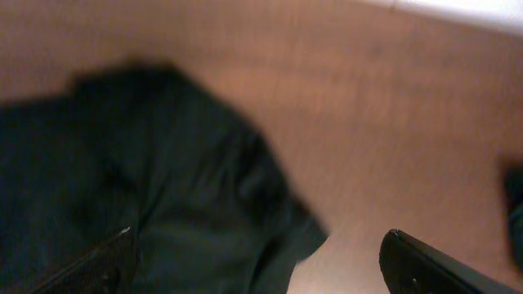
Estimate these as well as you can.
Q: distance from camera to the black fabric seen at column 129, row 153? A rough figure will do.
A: 25 cm.
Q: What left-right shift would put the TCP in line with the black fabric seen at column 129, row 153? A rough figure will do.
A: Left 13 cm.
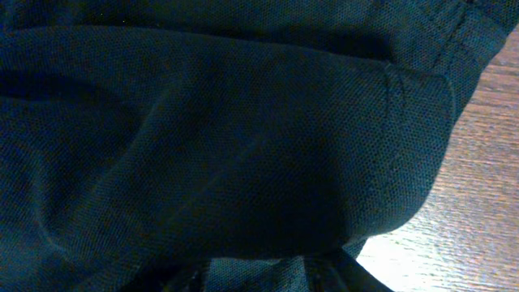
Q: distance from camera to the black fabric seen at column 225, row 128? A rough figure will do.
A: 9 cm.
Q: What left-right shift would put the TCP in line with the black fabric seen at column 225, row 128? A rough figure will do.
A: Left 1 cm.
